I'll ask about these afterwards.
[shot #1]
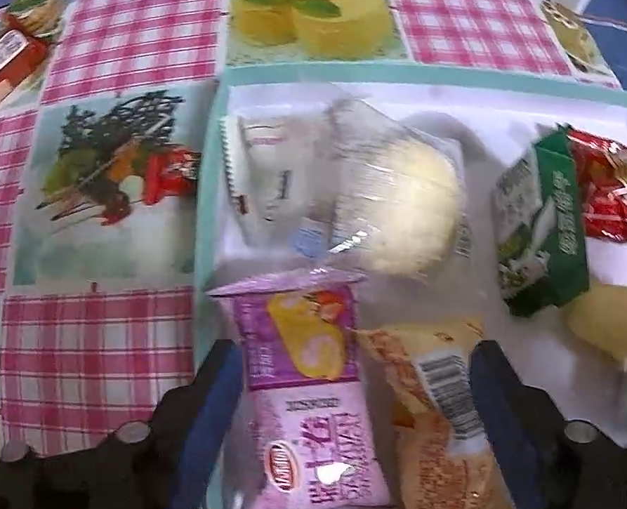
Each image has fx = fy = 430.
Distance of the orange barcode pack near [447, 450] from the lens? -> ~13.4 cm
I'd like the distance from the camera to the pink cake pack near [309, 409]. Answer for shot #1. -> ~14.5 cm
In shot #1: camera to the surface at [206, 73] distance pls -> ~24.1 cm
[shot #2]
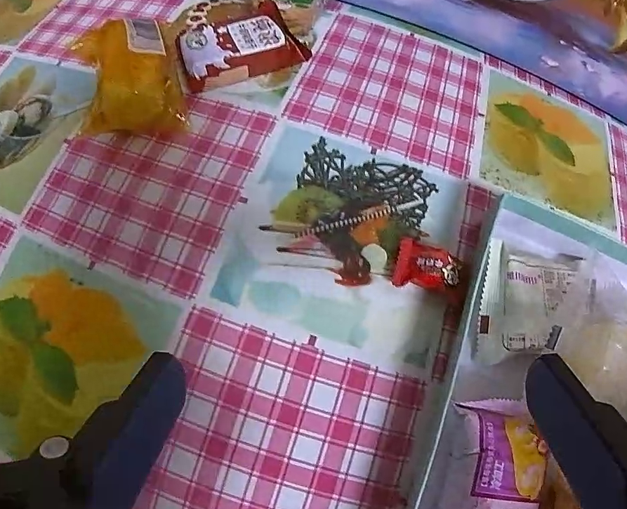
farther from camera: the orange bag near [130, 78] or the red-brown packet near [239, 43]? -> the red-brown packet
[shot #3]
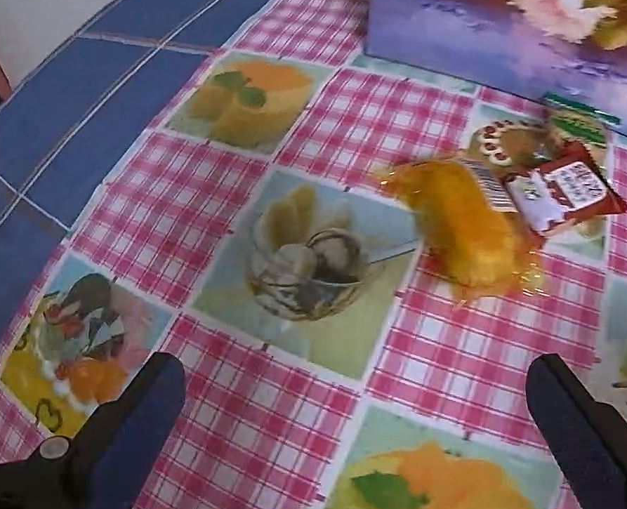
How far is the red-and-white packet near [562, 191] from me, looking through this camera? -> ~24.1 cm
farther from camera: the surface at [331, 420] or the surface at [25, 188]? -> the surface at [25, 188]
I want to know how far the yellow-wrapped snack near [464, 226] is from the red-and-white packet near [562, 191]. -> ~8.4 cm
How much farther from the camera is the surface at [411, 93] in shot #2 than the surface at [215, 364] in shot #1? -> 17.8 cm
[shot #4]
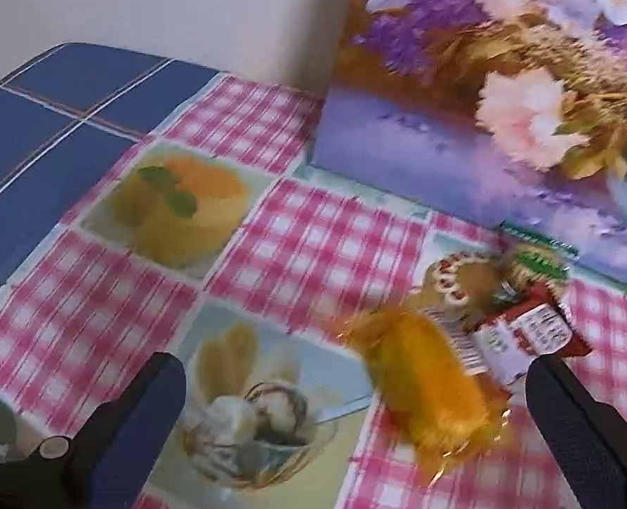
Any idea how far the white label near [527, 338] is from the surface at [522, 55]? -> ~19.4 cm
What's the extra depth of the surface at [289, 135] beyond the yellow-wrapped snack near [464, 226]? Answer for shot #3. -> ~10.4 cm
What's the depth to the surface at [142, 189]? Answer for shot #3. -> ~32.0 cm
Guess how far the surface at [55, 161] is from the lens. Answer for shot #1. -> ~22.0 cm
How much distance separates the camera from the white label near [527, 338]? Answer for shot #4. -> ~23.7 cm
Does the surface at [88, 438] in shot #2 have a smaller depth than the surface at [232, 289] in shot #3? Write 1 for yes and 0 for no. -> 1
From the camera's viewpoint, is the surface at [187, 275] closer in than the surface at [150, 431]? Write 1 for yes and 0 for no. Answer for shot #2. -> 0
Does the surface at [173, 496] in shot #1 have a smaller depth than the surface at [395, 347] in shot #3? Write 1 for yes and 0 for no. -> 1
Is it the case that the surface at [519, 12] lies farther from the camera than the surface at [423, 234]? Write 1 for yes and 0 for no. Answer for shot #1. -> 1
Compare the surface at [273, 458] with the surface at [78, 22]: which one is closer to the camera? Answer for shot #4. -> the surface at [273, 458]
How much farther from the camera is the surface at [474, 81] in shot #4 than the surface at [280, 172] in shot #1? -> 8.4 cm
